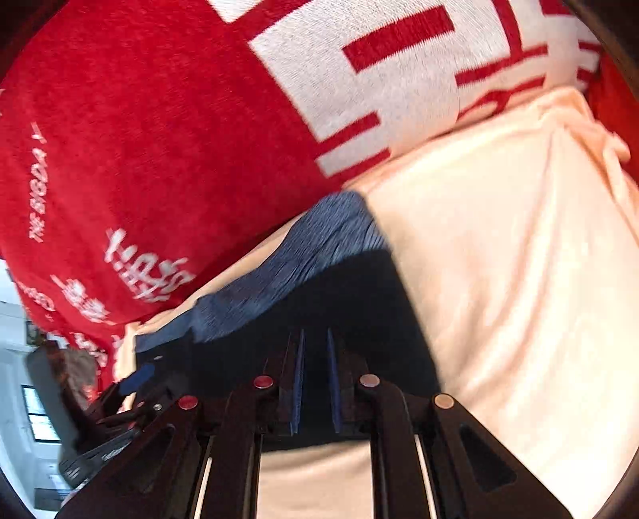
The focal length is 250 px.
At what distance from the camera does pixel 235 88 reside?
0.121 meters

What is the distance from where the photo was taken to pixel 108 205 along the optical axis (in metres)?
0.180

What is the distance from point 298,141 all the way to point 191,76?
0.313 feet

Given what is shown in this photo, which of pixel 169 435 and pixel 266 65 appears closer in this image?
pixel 169 435

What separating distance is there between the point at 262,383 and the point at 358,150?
18.3 cm

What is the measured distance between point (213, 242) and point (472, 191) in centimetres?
25.9

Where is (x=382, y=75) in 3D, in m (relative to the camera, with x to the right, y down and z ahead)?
(0.045, -0.130, 0.122)

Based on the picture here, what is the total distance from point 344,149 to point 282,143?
50 millimetres

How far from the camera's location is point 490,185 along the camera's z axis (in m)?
0.150

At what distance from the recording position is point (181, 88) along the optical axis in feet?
0.365

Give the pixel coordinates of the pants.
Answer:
[359,299]

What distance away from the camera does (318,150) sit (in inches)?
7.08

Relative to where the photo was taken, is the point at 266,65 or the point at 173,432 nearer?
the point at 173,432

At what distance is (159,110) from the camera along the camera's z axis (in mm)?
121

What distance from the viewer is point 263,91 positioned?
0.127 m

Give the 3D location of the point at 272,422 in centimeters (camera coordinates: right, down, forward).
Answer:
(-1.3, 4.7, 6.5)

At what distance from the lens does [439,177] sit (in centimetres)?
17.5
